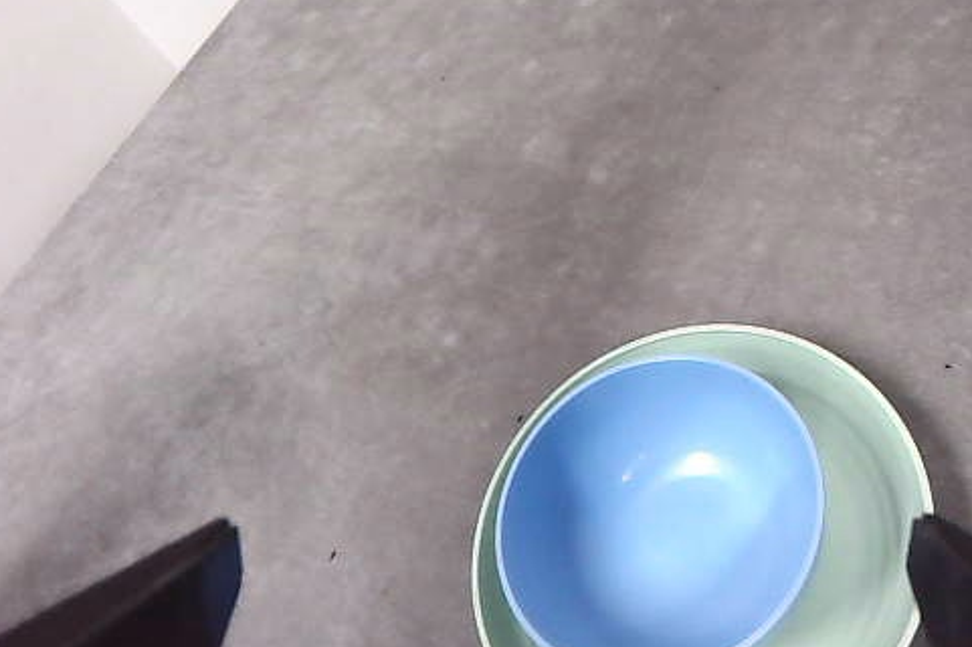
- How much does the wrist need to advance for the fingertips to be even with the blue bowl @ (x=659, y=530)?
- 248 mm.
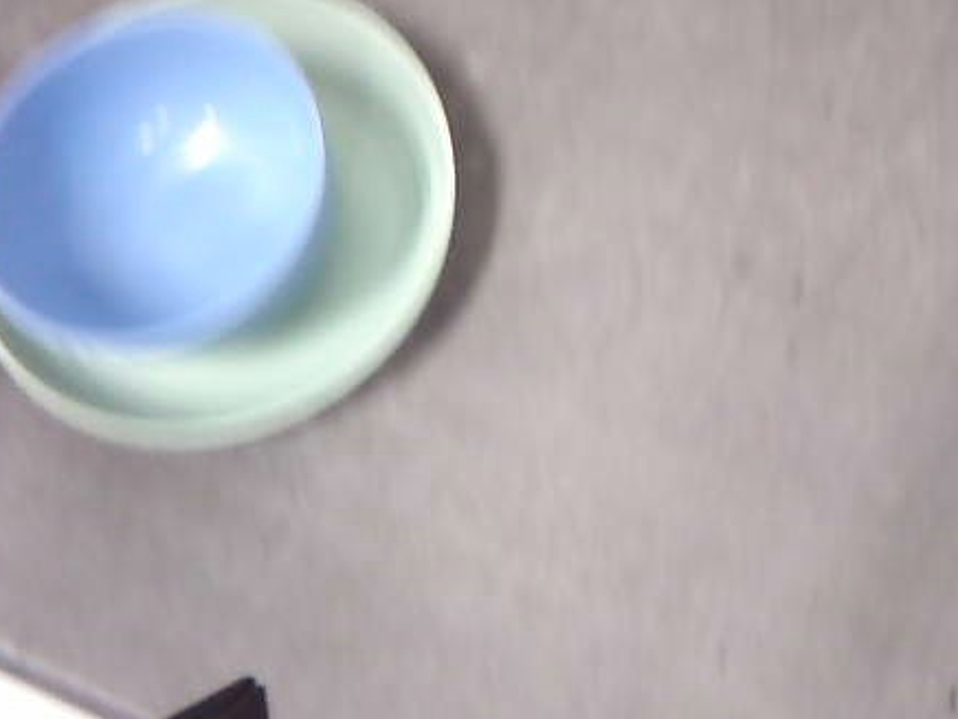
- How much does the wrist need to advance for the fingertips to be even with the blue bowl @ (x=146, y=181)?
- 319 mm.
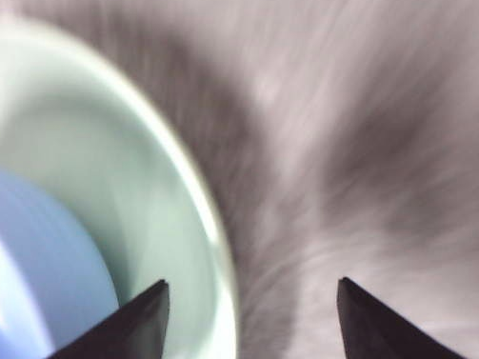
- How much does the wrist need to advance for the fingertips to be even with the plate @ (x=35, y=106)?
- 79 mm.
